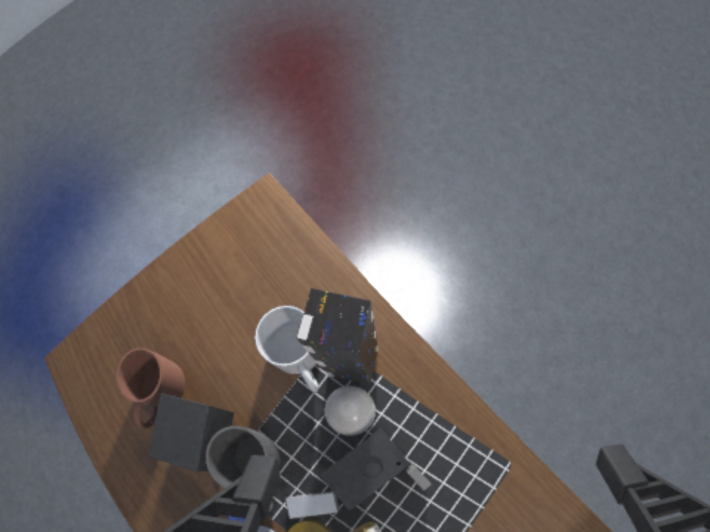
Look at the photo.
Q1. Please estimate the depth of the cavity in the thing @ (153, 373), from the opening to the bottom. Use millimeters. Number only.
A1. 72

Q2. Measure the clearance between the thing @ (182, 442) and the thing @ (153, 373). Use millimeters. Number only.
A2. 17

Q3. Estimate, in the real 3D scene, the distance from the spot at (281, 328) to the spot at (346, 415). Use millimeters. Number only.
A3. 180

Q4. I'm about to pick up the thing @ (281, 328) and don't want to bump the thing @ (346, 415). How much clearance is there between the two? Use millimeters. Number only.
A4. 17

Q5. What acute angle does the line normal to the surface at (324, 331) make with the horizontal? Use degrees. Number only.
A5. 90

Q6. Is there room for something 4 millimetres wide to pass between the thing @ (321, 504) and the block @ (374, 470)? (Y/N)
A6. Y

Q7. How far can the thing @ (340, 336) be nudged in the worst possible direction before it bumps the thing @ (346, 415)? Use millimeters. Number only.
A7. 11

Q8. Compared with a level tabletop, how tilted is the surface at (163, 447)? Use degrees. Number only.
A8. 0

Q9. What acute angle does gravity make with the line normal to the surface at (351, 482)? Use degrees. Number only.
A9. 0

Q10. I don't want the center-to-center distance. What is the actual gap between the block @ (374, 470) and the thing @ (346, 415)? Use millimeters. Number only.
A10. 12

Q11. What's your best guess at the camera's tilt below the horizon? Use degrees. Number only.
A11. 66

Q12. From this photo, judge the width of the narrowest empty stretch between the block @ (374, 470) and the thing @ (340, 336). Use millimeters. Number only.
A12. 66

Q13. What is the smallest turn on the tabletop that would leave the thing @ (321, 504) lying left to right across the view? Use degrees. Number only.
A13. 9

